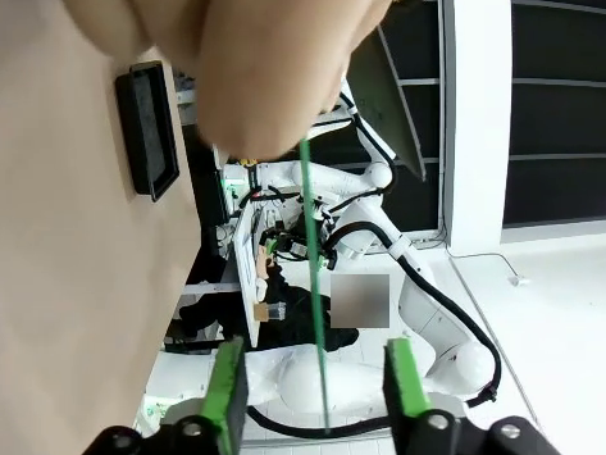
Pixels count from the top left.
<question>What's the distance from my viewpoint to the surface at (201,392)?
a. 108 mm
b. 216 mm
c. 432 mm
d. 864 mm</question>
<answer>d</answer>
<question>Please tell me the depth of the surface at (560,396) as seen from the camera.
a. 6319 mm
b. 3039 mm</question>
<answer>b</answer>
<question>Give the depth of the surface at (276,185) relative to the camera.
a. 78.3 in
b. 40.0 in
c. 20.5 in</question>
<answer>a</answer>
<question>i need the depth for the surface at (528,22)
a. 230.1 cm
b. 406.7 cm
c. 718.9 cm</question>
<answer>b</answer>
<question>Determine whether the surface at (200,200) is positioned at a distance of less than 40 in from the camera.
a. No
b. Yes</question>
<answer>a</answer>
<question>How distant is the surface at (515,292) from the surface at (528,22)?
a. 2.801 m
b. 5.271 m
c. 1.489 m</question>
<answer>a</answer>
